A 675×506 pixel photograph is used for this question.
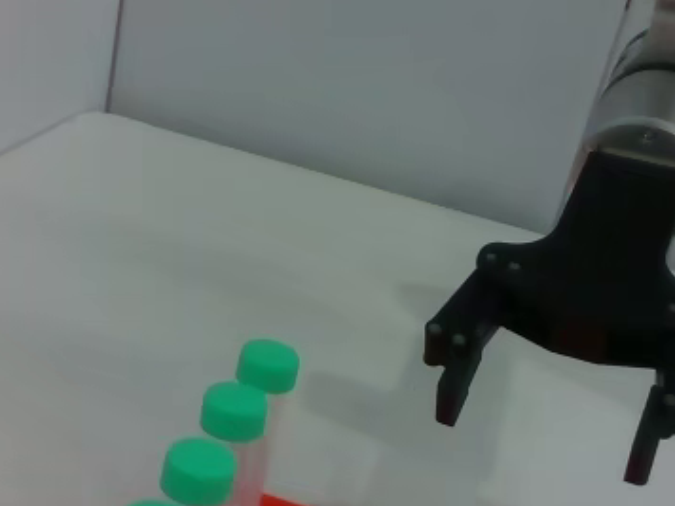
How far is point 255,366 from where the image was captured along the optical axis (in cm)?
38.6

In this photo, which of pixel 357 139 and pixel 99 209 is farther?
pixel 357 139

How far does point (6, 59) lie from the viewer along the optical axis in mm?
761

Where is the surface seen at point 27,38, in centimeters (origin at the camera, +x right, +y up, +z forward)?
(-20.7, 14.3, 77.9)

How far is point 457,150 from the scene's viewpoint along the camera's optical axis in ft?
3.003

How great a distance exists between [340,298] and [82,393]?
0.211 m

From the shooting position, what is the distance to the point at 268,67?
913 millimetres

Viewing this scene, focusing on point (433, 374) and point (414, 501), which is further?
point (433, 374)

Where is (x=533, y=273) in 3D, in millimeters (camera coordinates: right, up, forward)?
(76, -8, 452)

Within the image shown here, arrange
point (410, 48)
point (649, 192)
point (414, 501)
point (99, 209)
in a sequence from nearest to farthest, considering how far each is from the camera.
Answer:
point (649, 192) → point (414, 501) → point (99, 209) → point (410, 48)

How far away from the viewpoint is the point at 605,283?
442 millimetres

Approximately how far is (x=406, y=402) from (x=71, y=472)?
19.8 centimetres

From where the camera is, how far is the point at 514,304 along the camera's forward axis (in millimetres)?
460

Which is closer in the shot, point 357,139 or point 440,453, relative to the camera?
point 440,453

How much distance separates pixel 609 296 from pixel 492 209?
49.1cm

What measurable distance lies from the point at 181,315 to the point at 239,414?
304 millimetres

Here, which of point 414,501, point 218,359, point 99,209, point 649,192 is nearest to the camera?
point 649,192

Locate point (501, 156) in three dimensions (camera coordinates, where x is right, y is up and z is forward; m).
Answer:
(0.128, 0.076, 0.912)

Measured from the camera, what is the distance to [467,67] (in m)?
0.890

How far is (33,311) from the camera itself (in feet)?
2.021

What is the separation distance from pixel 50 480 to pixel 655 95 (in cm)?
29.7

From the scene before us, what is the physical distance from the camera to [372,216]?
865 mm

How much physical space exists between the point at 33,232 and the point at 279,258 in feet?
0.515
